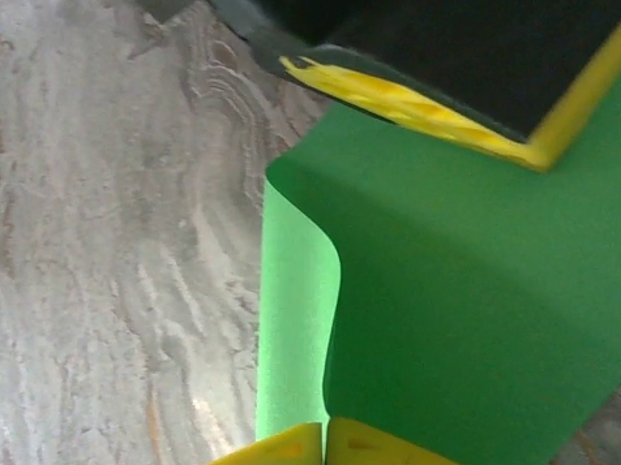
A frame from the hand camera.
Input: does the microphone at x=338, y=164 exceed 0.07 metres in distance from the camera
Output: There isn't a microphone in this view.
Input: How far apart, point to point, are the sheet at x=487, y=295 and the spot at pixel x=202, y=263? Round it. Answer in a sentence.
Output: My estimate is 0.08 metres.
